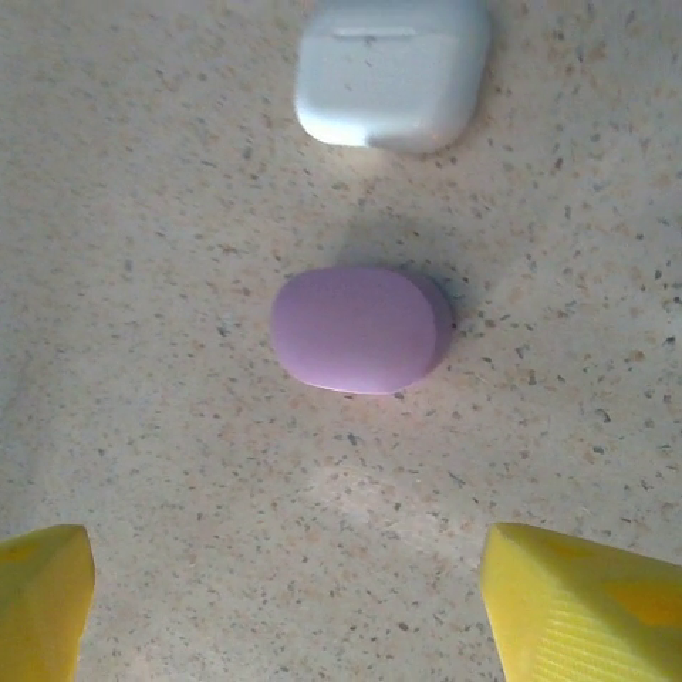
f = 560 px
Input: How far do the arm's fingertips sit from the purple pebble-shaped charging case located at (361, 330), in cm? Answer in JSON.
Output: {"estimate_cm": 9.3}
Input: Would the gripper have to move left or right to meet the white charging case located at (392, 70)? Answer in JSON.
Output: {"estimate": "right"}
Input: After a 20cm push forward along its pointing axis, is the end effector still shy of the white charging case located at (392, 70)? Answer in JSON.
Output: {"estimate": false}
